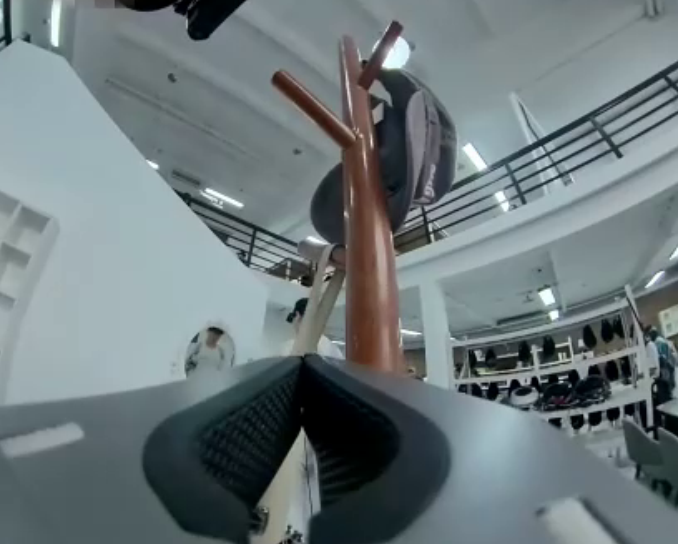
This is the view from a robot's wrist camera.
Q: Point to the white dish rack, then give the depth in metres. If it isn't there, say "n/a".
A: n/a
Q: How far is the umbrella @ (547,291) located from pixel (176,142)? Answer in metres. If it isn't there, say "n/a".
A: n/a
